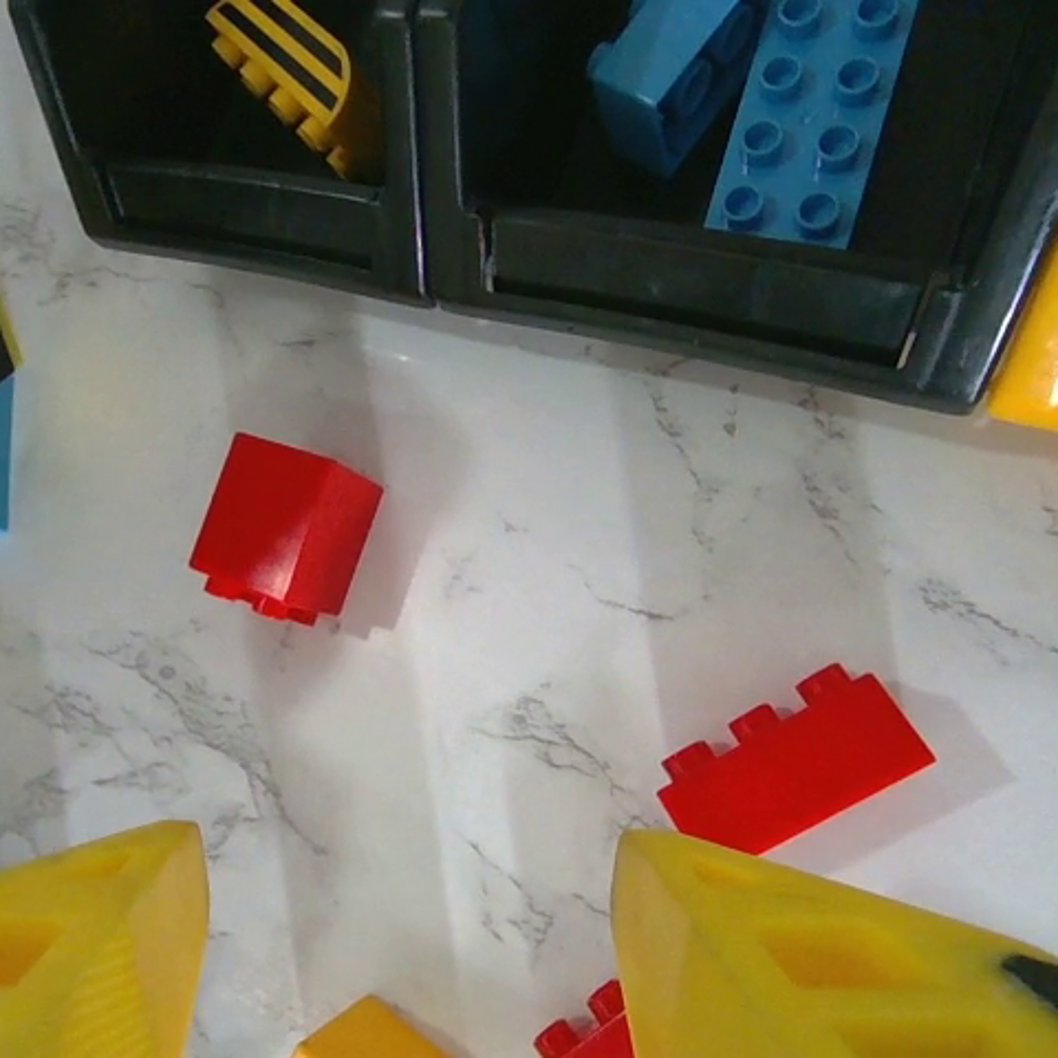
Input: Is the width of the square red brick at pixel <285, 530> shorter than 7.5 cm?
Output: Yes.
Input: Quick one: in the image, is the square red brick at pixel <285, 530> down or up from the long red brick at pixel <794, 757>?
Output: Up.
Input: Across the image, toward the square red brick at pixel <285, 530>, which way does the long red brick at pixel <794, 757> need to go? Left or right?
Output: Left.
